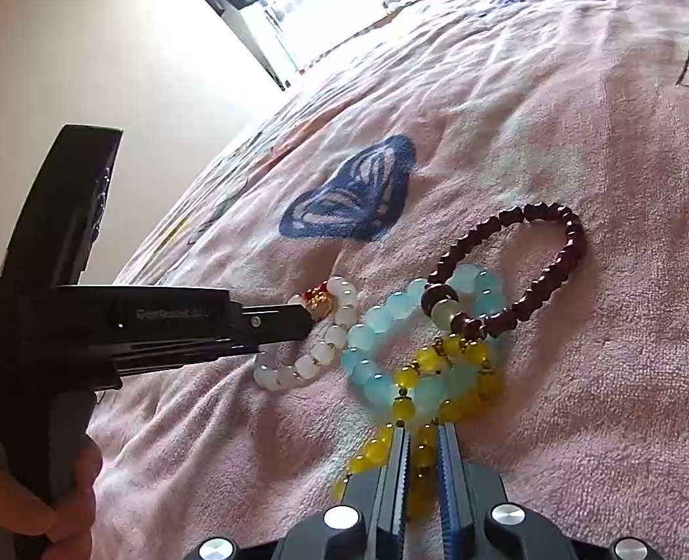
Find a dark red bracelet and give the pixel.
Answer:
(571, 245)

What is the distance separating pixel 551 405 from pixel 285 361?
0.430ft

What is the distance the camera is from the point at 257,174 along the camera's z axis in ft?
1.695

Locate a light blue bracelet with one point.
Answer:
[374,323]

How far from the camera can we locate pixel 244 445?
173 mm

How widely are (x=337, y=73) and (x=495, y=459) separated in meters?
0.883

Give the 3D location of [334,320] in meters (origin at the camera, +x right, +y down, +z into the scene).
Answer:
(-0.005, 0.020, 0.198)

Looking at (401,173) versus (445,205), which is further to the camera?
(401,173)

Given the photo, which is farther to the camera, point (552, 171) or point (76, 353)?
point (552, 171)

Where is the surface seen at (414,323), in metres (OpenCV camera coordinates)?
(0.028, 0.017, 0.161)

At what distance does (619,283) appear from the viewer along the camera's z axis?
0.358 ft

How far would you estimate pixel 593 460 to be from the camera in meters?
0.080

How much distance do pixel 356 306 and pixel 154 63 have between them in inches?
82.80

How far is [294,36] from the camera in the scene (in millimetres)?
2809

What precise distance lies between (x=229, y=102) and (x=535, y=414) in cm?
219.8

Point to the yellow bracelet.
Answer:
[407, 376]

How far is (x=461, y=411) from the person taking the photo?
117mm

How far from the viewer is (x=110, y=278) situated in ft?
5.235

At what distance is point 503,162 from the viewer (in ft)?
0.637

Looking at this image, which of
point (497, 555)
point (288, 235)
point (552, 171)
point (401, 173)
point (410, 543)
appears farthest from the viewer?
point (288, 235)
